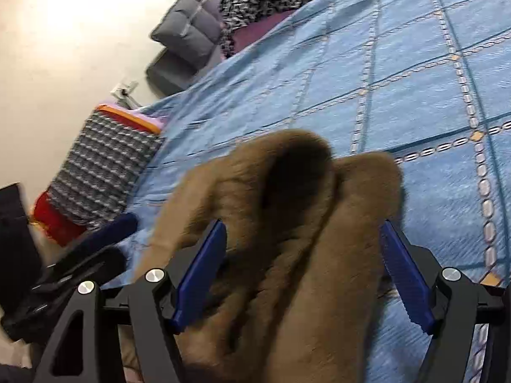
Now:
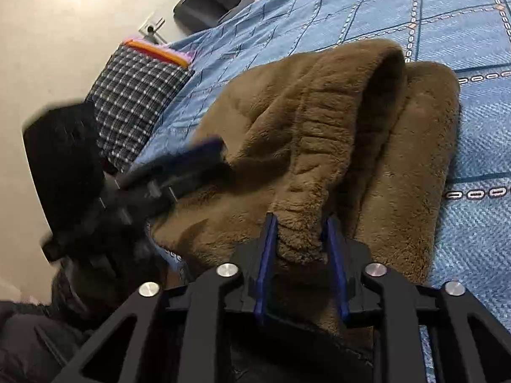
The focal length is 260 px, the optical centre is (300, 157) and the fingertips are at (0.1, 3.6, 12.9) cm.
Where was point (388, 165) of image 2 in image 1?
[310, 280]
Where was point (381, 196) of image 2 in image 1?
[303, 312]
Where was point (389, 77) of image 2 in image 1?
[311, 177]
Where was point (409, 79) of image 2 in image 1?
[337, 177]
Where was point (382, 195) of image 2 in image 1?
[303, 311]
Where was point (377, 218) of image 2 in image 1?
[299, 335]
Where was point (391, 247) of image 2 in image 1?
[313, 363]
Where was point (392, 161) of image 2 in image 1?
[315, 276]
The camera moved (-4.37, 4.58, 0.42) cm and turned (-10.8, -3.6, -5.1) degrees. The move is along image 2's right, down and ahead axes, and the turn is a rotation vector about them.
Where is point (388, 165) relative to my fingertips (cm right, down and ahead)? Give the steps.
Same point in image 1: (310, 280)
Lens distortion: small
With the camera's turn undone = (310, 280) rotated by (10.8, 3.6, 5.1) degrees = (317, 226)
Shift in x = 317 − 388 = -71 px
Pixels from centre = 317 − 300 = 17 px
Depth = (focal length × move right − pixels from centre × move ahead) ÷ shift = (260 × (-4.37) − 17 × 0.42) ÷ (-71) = (-1136.2 − 7.14) ÷ (-71) = -1143.34 ÷ (-71) = 16.1 cm
Right of the camera ≈ 5.7 cm
Down from the camera ≈ 0.5 cm
From the fingertips = (right, down, depth) − fingertips = (5.7, 0.5, 16.1) − (0.1, 3.6, 12.9) = (5.6, -3.1, 3.2) cm
If I closed now, would that point be between the fingertips? no
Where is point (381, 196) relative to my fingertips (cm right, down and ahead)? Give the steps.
Same point in image 1: (303, 312)
Lens distortion: noticeable, but triangulation still works here
With the camera's turn undone = (303, 312) rotated by (10.8, 3.6, 5.1) degrees = (308, 252)
Shift in x = 308 − 381 = -73 px
Pixels from centre = 308 − 300 = 8 px
Depth = (focal length × move right − pixels from centre × move ahead) ÷ shift = (260 × (-4.37) − 8 × 0.42) ÷ (-73) = (-1136.2 − 3.36) ÷ (-73) = -1139.56 ÷ (-73) = 15.6 cm
Right of the camera ≈ 5.1 cm
Down from the camera ≈ 2.5 cm
From the fingertips = (right, down, depth) − fingertips = (5.1, 2.5, 15.6) − (0.1, 3.6, 12.9) = (5.0, -1.1, 2.7) cm
If I closed now, would that point be between the fingertips? no
